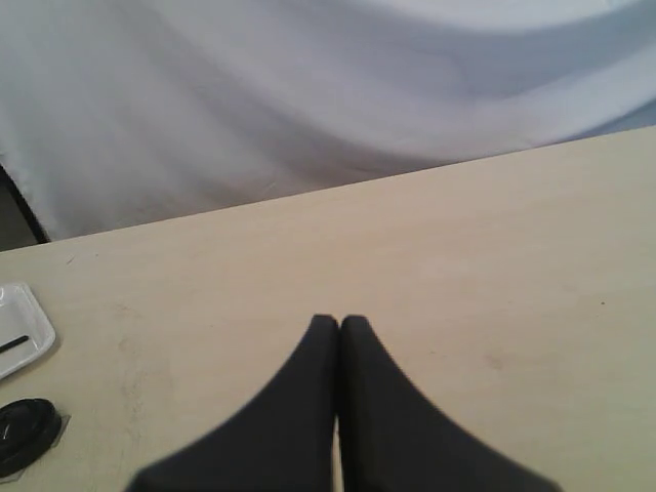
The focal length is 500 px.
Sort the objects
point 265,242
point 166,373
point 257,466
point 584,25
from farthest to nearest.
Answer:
point 584,25 → point 265,242 → point 166,373 → point 257,466

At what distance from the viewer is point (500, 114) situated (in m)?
1.191

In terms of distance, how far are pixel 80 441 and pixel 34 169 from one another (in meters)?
0.964

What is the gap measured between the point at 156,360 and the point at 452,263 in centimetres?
29.2

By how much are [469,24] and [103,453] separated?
103.7 cm

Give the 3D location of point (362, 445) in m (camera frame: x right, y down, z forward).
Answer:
(0.005, 0.030, 0.068)

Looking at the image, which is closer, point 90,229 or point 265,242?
point 265,242

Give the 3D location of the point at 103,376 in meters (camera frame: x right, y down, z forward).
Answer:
(-0.198, 0.134, 0.451)

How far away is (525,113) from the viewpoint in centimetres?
119.6

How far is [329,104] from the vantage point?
1.136 m

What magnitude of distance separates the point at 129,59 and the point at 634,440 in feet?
3.503

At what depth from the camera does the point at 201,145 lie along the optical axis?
1161mm

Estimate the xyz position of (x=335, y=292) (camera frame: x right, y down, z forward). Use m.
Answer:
(0.009, 0.065, 0.494)

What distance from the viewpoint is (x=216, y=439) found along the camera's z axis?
6.6 cm

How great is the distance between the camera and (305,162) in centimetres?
120.1

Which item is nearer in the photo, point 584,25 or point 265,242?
point 265,242

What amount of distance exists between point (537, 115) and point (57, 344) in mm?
1102

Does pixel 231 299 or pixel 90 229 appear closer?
pixel 231 299

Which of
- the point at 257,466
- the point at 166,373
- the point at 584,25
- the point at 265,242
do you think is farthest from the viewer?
the point at 584,25

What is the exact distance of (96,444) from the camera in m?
0.385

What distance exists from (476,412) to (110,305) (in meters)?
0.392

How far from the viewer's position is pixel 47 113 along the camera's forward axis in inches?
43.55

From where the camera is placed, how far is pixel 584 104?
120.0cm
